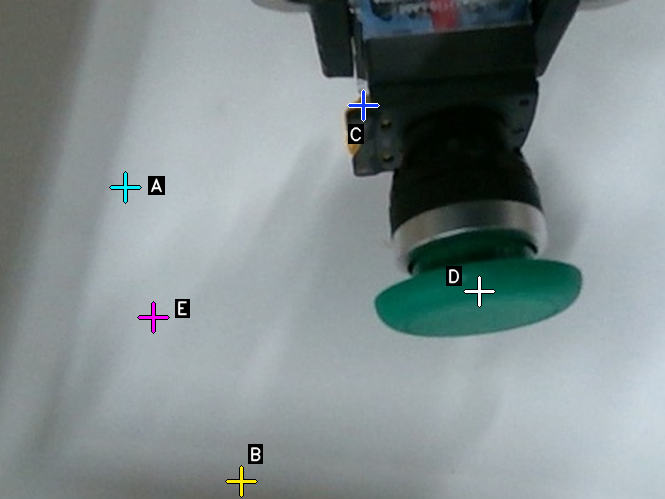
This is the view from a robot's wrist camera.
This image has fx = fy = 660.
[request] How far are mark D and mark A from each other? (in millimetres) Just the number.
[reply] 149
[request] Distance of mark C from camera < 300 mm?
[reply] Yes
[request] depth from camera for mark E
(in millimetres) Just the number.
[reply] 205
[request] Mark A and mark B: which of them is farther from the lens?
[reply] mark A
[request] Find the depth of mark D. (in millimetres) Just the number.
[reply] 111
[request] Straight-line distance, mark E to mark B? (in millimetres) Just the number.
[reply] 58
